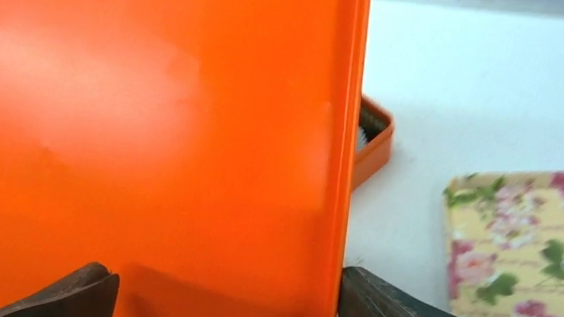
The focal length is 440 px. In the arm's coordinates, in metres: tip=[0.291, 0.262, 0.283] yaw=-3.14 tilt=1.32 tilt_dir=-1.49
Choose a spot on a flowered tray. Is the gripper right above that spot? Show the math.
Flowered tray: at (555, 231)
Spot straight below the gripper: (224, 274)
Error right in the picture ~ 0.223 m
Error up in the picture ~ 0.105 m
Picture right, in the arm's axes = (cos(yaw), sin(yaw)) = (cos(-3.14), sin(-3.14)) = (-1.000, -0.002)
Picture up, in the arm's axes = (-sin(yaw), cos(yaw)) = (0.002, -1.000)
Move = error right * picture right + error up * picture up = 0.223 * (-1.000, -0.002) + 0.105 * (0.002, -1.000) = (-0.223, -0.105) m
Target = tip + move = (0.291, 0.262) + (-0.223, -0.105) = (0.068, 0.157) m
Length of the move = sqrt((-0.223)**2 + (-0.105)**2) = 0.246 m
Lined up (within 0.02 m)? 0.246 >= 0.02, so no
